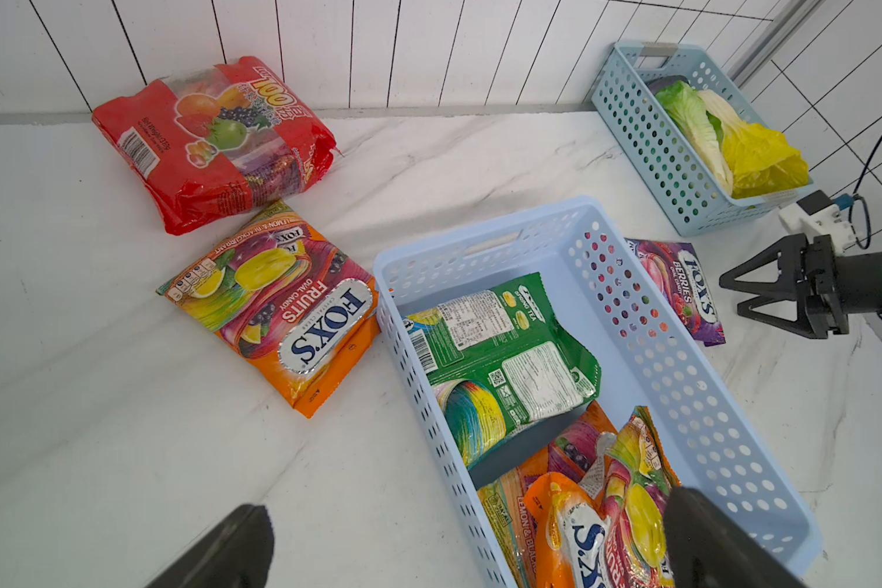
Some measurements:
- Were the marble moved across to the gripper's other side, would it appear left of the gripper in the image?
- no
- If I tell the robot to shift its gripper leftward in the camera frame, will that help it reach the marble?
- yes
